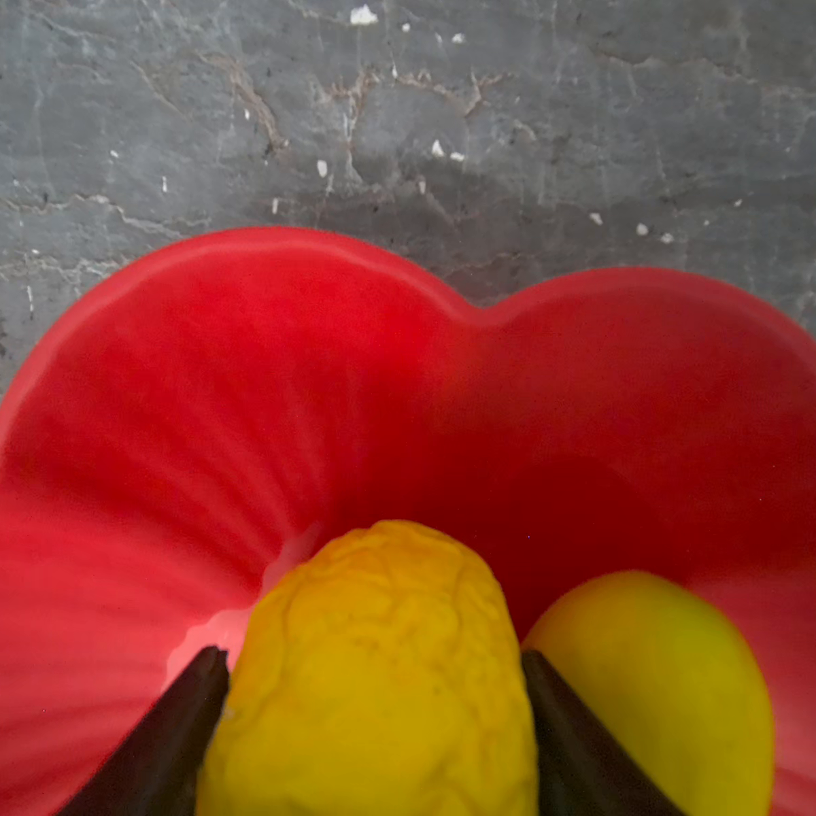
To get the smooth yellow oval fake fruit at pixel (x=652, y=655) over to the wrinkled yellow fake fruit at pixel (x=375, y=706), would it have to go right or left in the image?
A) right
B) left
B)
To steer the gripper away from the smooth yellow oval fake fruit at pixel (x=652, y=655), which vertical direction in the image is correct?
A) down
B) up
A)
